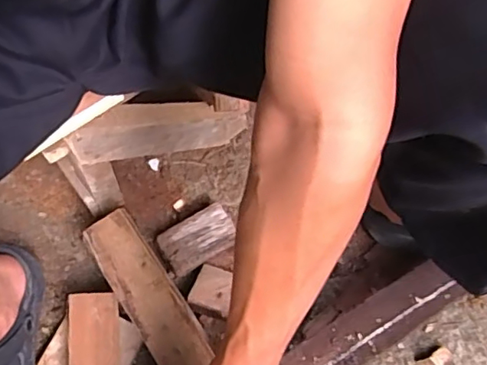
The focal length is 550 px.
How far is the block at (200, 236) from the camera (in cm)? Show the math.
Edges: (163, 260), (232, 218)
Actual span ≈ 10.6 cm
Span in the image = √((232 - 163)² + (260 - 218)²) = 81 px
Depth = focal length × actual span / span in the image = 550 × 10.6 / 81 = 72.0 cm
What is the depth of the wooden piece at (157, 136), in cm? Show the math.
Edges: (66, 140), (247, 117)
Actual span ≈ 21.8 cm
Span in the image = √((247 - 66)² + (140 - 117)²) = 182 px
Depth = focal length × actual span / span in the image = 550 × 21.8 / 182 = 65.9 cm
